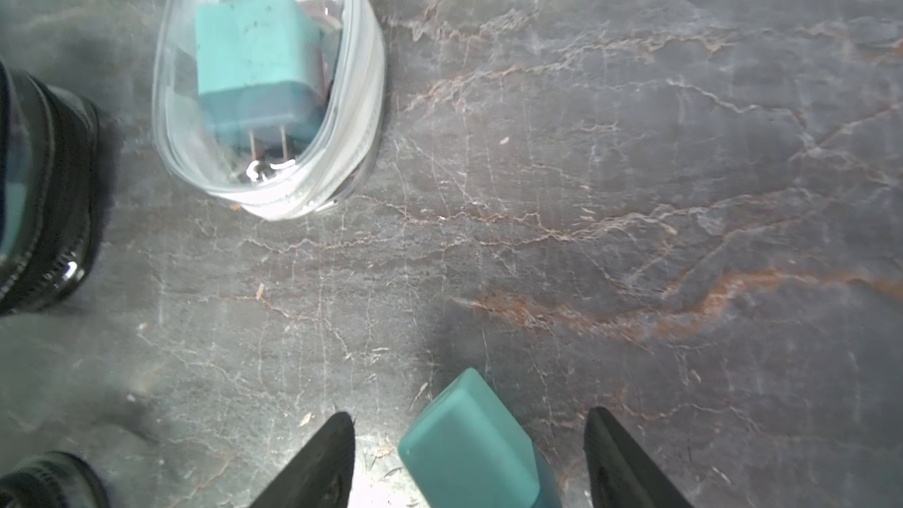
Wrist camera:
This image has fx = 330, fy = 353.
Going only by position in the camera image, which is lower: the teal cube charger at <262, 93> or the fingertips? the fingertips
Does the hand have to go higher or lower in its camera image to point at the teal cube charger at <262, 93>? up
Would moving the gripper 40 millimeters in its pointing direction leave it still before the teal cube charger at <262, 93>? yes
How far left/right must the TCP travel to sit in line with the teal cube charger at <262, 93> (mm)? left: 76 millimeters
